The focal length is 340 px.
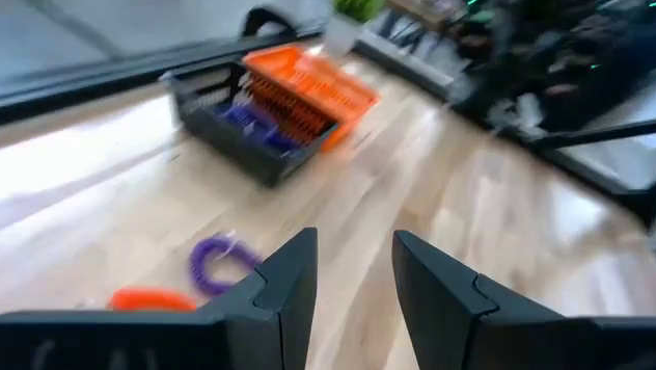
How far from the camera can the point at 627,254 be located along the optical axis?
514 mm

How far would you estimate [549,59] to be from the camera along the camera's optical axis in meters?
0.467

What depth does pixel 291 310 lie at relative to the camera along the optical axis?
63 mm

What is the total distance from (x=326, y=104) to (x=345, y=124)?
12.1 centimetres

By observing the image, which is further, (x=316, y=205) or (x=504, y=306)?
(x=316, y=205)

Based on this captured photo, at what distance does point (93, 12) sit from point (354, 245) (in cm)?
251.2

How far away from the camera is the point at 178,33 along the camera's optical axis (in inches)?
88.32

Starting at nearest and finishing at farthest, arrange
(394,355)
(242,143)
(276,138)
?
(394,355)
(242,143)
(276,138)

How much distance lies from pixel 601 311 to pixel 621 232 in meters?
0.265

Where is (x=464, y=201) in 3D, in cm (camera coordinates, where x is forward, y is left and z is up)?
(45.4, -18.5, -2.2)

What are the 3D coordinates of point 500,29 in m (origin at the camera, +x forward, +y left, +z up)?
(0.478, -0.248, 0.223)

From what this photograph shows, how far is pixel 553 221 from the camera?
0.506m

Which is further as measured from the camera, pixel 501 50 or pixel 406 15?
pixel 406 15

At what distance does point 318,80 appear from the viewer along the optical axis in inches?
19.17

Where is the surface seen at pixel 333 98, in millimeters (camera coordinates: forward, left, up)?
(485, -8, 125)

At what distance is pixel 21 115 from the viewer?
0.971ft

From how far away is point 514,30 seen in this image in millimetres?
481

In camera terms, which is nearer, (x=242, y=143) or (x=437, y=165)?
(x=242, y=143)

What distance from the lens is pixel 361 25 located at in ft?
2.175

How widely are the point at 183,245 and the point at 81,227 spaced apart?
0.071 metres

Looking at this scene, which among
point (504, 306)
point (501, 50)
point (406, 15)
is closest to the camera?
point (504, 306)

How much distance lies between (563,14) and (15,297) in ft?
2.216

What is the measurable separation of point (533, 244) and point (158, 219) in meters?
0.445
